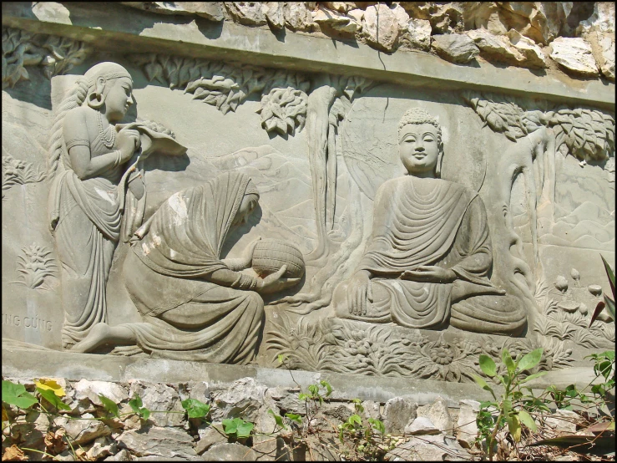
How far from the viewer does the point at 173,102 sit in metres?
9.20

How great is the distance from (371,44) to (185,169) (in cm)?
183

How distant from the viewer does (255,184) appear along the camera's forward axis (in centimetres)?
919

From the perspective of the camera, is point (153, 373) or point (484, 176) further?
point (484, 176)

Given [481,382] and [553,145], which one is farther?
[553,145]

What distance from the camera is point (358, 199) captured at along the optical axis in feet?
31.1

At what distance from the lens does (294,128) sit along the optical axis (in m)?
9.48

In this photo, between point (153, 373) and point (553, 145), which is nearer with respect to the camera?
point (153, 373)

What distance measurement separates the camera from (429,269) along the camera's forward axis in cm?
913

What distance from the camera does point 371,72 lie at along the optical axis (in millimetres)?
9703

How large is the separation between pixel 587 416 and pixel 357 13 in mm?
3564

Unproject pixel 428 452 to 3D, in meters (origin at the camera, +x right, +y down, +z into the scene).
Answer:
(0.78, 1.43, 7.96)

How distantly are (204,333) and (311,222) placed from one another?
51.8 inches

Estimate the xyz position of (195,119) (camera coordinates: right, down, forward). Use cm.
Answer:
(-84, -83, 921)

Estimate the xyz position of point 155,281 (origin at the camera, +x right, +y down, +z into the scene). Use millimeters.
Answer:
(-1065, 346, 8586)

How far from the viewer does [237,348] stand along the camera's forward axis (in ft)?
28.2

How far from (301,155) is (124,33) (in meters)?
1.62

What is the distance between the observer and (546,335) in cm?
951

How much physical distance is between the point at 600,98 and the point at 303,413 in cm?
402

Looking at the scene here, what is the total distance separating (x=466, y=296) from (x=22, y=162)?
3.38m

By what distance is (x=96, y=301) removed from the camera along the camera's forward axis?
841cm
